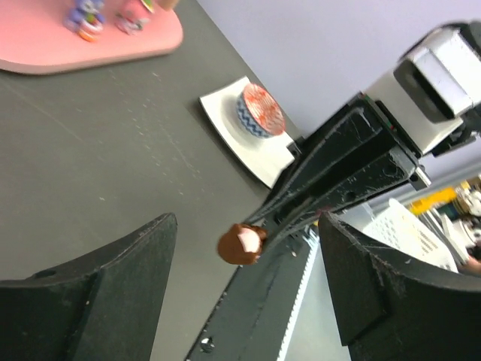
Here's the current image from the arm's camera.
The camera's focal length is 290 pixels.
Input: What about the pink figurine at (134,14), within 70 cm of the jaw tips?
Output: Yes
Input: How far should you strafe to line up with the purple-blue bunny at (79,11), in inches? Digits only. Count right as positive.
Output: -8.3
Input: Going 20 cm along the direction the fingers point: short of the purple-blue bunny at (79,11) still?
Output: Yes
